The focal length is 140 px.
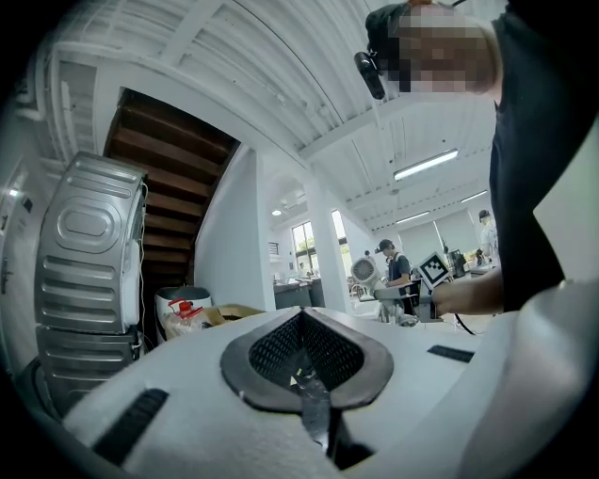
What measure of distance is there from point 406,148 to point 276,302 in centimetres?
284.0

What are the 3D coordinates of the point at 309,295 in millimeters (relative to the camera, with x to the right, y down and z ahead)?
(111, 627, 1532)

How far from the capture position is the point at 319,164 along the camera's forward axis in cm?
201.6

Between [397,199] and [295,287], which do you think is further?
[397,199]

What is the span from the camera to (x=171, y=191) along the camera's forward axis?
3.982 feet

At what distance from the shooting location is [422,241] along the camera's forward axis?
454.2cm

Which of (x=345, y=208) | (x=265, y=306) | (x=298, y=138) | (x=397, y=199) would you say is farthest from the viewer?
(x=397, y=199)

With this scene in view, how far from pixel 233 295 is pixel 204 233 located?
1.198 metres

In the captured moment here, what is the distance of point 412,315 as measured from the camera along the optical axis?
0.266 m

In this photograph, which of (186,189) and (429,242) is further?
(429,242)

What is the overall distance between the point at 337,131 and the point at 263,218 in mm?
1344

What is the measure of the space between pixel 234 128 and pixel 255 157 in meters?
0.345

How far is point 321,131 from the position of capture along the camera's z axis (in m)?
1.439

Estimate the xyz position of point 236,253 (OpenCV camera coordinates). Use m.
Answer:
(-0.560, 0.127, 1.206)

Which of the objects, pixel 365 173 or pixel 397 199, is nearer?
pixel 365 173

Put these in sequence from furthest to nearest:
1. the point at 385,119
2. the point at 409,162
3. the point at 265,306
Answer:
the point at 409,162, the point at 385,119, the point at 265,306

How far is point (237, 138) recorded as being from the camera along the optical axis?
1129 millimetres

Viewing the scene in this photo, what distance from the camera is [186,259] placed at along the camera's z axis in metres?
1.792

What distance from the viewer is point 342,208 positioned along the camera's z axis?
291.6cm

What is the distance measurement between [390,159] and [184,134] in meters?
2.849

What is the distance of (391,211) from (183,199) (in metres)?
5.440

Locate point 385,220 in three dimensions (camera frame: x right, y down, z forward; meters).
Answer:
(2.989, -0.652, 4.460)

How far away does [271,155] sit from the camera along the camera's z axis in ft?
4.643
